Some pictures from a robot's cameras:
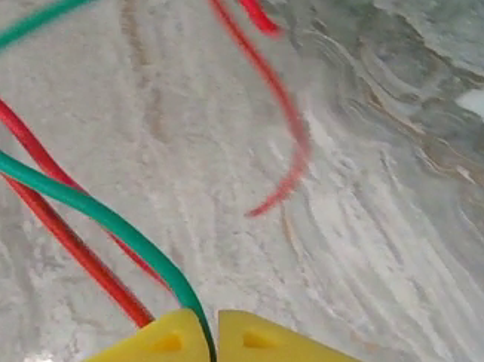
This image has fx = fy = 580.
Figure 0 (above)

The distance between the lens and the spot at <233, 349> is 8 cm.
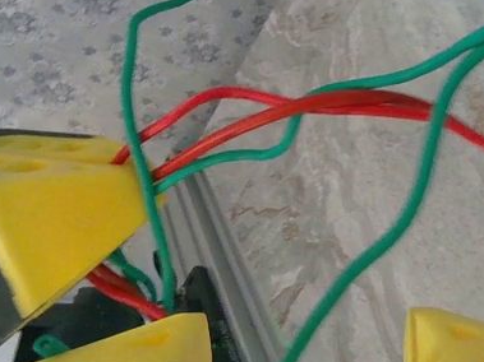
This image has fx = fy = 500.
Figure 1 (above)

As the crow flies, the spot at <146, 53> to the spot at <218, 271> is 28 cm.
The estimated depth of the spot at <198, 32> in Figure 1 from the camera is 59 cm.
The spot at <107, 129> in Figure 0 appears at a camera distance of 33 cm.
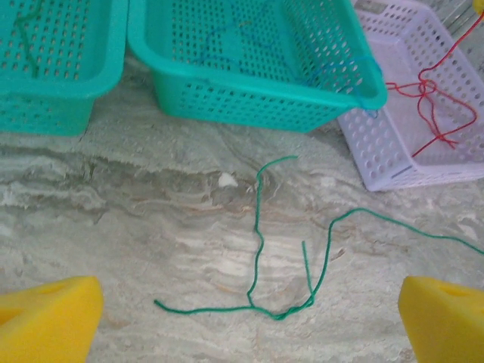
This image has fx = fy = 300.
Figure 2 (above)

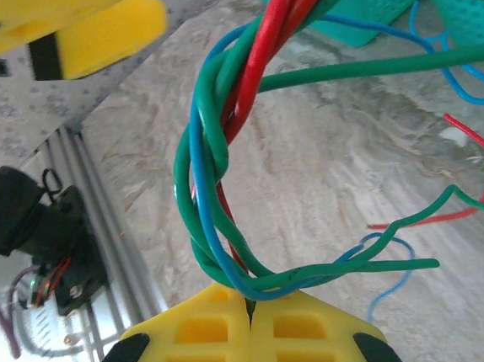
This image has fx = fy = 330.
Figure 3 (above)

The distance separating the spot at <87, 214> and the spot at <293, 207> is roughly 31 cm.
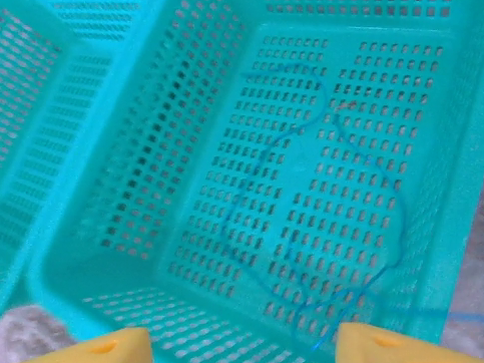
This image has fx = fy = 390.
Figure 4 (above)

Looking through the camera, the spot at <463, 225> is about 18 cm away.
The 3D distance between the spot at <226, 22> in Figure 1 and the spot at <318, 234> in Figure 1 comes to 34 cm.
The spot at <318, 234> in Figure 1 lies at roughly 37 cm from the camera.
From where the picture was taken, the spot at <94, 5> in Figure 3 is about 9 cm away.
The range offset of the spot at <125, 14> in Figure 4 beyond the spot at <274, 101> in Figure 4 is 6 cm.
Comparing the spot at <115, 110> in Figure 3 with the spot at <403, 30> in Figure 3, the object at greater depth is the spot at <115, 110> in Figure 3.
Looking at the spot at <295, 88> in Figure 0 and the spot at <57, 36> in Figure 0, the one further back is the spot at <57, 36> in Figure 0.
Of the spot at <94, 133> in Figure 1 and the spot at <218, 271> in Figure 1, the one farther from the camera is the spot at <94, 133> in Figure 1.
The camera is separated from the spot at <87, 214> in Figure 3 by 46 cm.
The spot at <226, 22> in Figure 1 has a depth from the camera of 60 cm.
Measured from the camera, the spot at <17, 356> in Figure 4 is 39 cm away.
